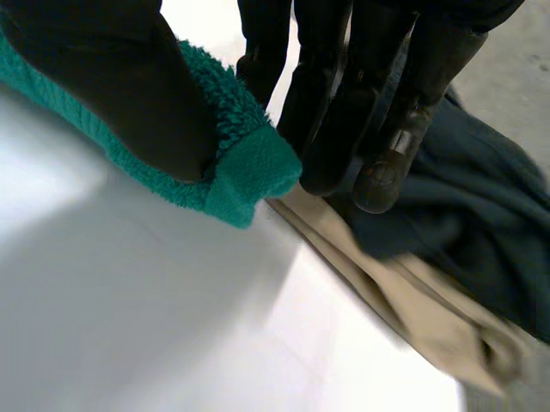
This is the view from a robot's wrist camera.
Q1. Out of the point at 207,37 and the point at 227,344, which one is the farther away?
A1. The point at 207,37

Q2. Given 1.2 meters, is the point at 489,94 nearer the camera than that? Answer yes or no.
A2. Yes

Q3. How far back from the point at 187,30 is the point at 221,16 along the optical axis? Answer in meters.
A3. 0.051 meters

